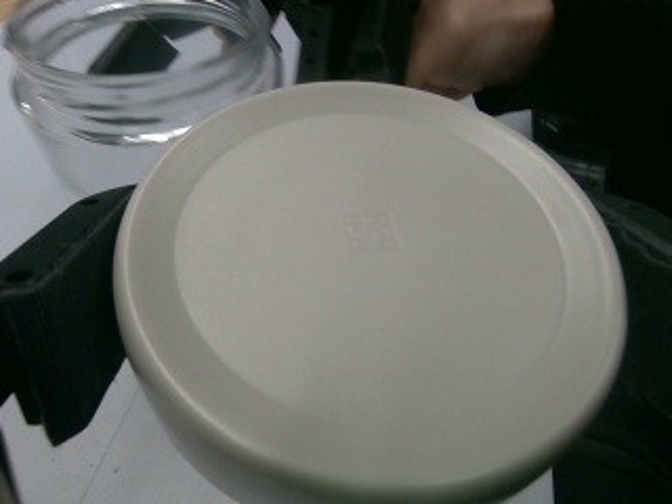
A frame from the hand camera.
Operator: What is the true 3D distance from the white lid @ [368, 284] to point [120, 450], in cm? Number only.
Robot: 19.0
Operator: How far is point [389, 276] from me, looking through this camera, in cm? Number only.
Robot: 7.4
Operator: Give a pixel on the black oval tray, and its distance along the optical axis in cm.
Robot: black oval tray not found
